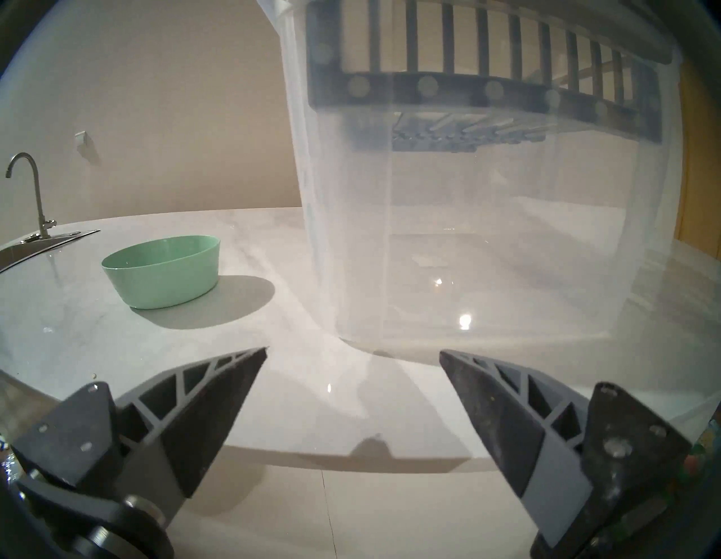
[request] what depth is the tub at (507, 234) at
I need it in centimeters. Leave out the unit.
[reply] 15.3
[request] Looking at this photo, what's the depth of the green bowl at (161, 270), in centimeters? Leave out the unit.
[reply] 21.8
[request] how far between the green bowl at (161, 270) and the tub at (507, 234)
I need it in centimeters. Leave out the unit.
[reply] 26.2
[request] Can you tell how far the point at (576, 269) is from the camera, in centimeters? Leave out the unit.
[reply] 16.3
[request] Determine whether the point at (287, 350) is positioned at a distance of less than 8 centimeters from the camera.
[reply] No
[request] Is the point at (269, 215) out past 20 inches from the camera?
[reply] Yes
